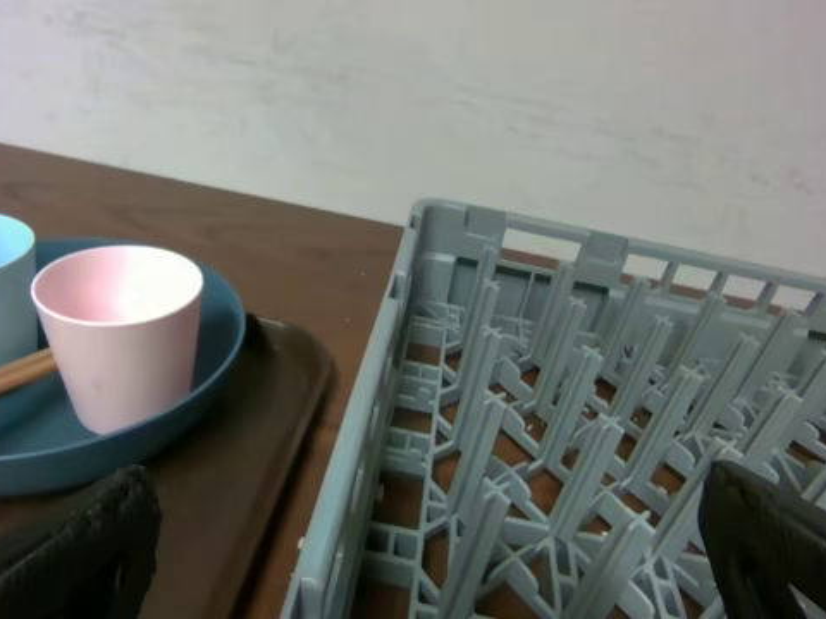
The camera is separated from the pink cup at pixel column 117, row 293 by 30.2 cm.
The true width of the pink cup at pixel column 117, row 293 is 7.0 cm.
